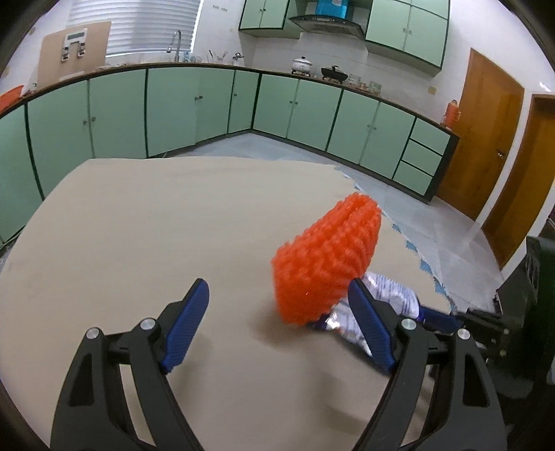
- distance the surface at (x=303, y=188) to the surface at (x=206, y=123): 177.1 centimeters
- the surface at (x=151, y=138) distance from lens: 127.0 centimeters
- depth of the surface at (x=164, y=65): 100.0 centimeters
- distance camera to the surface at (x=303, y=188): 31.7 centimeters
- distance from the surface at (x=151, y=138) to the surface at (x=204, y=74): 69.2 centimeters
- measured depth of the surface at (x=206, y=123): 168.5 centimeters
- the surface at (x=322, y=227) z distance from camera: 13.4 centimeters
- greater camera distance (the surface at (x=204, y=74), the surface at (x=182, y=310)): The surface at (x=204, y=74)
